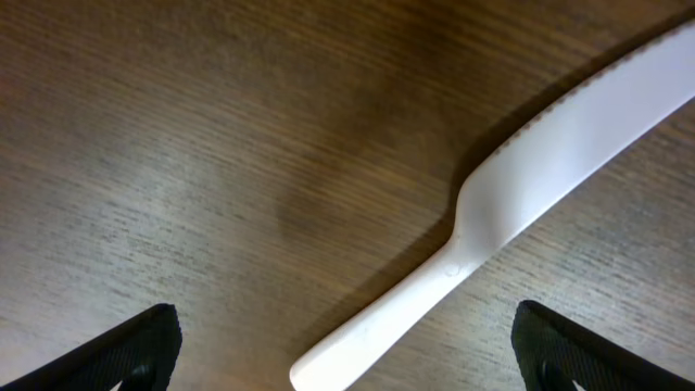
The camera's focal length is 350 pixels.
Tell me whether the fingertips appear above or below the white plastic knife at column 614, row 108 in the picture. The fingertips appear below the white plastic knife at column 614, row 108 in the picture.
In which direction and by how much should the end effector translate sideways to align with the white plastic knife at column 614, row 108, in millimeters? The side-to-side move that centers the gripper on the white plastic knife at column 614, row 108 is 64 mm right.
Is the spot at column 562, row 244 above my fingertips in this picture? Yes.
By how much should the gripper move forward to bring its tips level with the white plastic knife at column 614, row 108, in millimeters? Measured along the approach axis, the fingertips are short of the white plastic knife at column 614, row 108 by 13 mm.
